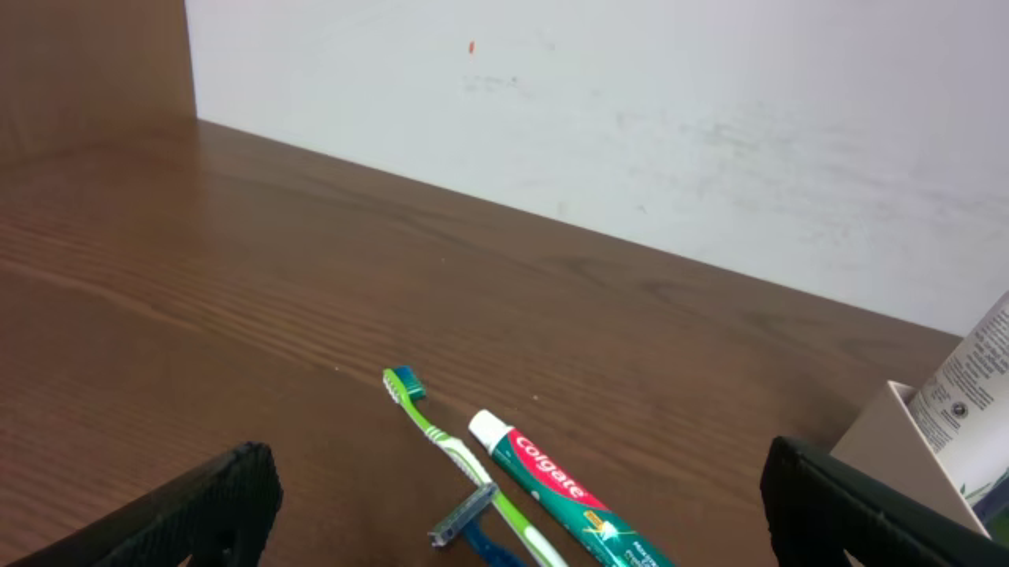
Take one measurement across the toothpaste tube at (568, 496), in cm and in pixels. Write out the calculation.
True size: about 2.1 cm
Opposite edges: (554, 514), (579, 484)
Size in pixels = sqrt((579 - 554)^2 + (514 - 484)^2) = 39 px
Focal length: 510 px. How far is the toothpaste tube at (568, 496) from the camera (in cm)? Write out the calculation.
Distance from the camera = focal length * true size / size in pixels = 510 * 2.1 / 39 = 27.5 cm
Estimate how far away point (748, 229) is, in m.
0.580
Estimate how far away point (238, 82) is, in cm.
63.6
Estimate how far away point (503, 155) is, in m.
0.603
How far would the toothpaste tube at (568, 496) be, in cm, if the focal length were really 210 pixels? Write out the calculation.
Distance from the camera = focal length * true size / size in pixels = 210 * 2.1 / 39 = 11.3 cm
